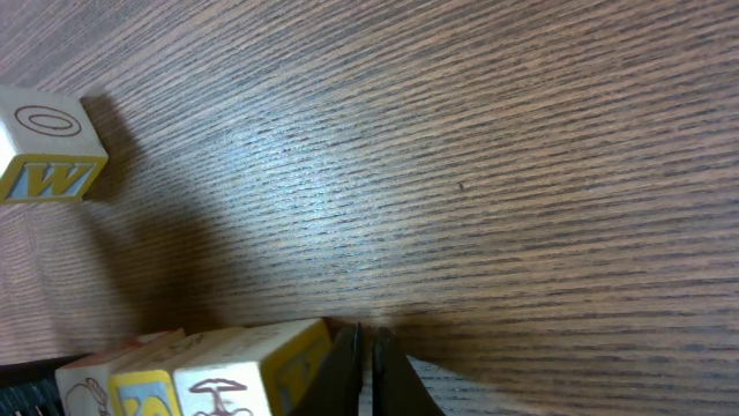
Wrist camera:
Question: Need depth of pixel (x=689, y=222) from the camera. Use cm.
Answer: about 7.3 cm

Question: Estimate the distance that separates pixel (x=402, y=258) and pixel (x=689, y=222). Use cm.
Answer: about 6.1 cm

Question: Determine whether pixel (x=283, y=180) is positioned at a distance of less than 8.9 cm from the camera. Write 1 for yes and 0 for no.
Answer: 0

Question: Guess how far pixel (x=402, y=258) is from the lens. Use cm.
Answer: about 9.9 cm

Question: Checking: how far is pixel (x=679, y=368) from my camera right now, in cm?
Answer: about 7.6 cm

